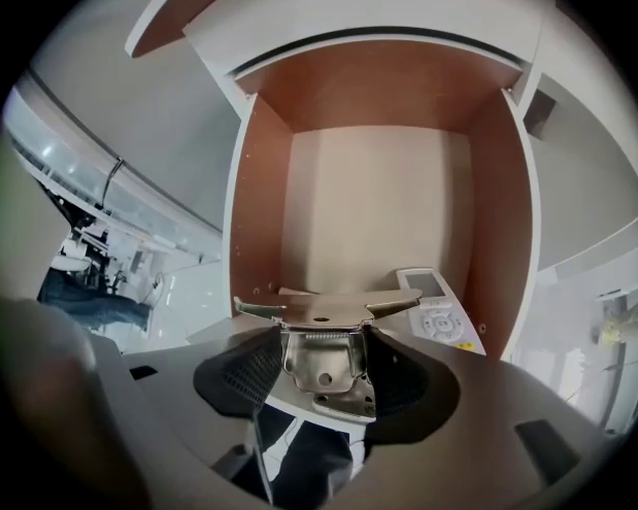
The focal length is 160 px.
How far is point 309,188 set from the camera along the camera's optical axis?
0.689 ft

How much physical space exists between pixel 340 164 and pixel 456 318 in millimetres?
217

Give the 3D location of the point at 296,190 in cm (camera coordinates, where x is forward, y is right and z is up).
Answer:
(21.6, -3.3, 9.4)

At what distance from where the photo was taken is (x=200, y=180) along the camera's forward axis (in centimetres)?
42.8

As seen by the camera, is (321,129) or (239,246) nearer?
(239,246)

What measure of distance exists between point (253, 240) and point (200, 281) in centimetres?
99.5

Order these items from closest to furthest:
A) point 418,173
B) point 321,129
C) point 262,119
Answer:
point 262,119 → point 418,173 → point 321,129

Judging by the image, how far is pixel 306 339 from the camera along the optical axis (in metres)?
0.085

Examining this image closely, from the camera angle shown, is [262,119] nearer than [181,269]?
Yes

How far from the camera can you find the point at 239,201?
140 mm

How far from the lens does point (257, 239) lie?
0.557 feet

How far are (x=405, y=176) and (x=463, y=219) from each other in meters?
0.094

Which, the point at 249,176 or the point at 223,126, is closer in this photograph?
the point at 249,176

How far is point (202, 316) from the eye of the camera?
816 millimetres

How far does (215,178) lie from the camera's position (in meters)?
0.481

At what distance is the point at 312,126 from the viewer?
0.196 metres

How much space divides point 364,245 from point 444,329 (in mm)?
128

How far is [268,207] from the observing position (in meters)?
0.183

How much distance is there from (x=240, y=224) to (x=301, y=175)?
0.398 ft

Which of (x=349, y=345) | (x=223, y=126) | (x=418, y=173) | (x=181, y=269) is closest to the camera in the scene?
(x=349, y=345)

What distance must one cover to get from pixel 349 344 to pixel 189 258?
1.117 m

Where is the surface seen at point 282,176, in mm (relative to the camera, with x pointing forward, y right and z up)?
(206, -52, 111)

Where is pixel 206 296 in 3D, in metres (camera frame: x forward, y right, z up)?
(0.833, -0.697, -0.254)
